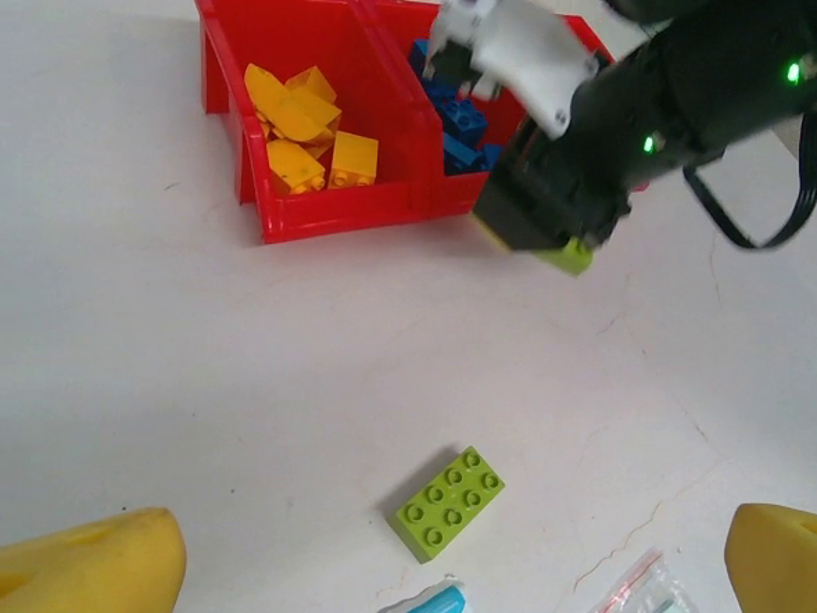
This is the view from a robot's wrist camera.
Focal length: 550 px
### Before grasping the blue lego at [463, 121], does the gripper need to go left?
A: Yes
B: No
B

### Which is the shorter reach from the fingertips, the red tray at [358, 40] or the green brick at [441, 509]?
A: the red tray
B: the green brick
B

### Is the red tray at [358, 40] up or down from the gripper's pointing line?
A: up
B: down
A

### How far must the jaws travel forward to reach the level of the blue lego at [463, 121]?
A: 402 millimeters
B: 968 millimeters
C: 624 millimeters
A

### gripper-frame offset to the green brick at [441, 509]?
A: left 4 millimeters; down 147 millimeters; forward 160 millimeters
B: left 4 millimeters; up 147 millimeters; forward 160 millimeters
A

